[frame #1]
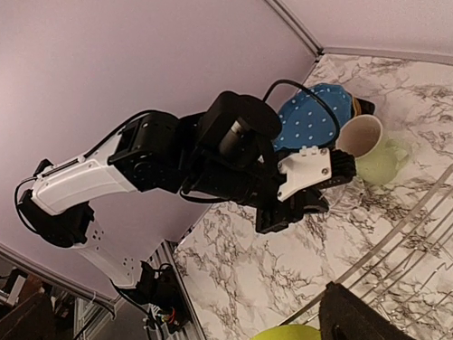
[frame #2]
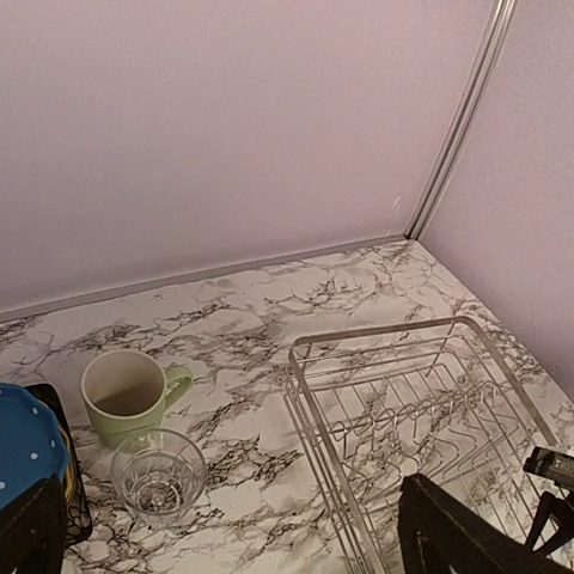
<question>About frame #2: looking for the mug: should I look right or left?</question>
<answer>left</answer>
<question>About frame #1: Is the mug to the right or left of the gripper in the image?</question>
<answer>right</answer>
